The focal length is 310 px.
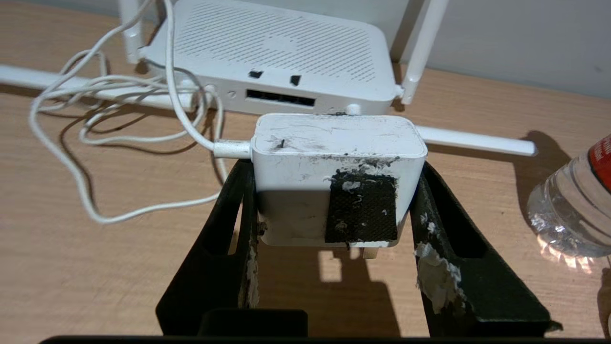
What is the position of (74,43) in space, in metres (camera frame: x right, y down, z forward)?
(-0.215, -0.124, 0.285)

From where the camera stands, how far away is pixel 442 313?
8.3 centimetres

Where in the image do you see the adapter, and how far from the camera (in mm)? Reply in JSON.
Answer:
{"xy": [333, 167], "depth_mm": 101}

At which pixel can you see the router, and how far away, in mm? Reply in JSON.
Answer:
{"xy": [282, 53], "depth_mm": 253}

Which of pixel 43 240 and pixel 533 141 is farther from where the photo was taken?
pixel 533 141

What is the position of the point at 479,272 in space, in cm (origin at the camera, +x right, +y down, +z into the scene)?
(4.4, 2.4, 7.7)

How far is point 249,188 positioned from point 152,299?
4.63 inches

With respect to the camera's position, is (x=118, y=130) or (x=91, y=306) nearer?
(x=91, y=306)

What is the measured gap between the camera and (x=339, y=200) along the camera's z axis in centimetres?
10.9

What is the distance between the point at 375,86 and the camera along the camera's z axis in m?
0.249

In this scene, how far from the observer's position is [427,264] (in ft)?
0.308

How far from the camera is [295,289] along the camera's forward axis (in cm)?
18.9

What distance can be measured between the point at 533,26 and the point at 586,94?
6.20 inches

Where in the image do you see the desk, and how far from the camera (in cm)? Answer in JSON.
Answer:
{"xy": [95, 268], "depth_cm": 18.0}

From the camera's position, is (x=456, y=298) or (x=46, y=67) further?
(x=46, y=67)

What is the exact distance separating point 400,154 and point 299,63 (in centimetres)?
17.6

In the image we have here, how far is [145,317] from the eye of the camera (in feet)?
0.552

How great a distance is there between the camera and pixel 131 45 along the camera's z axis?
0.246 metres

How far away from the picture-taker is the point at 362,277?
0.198 m

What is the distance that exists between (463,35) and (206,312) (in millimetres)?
392
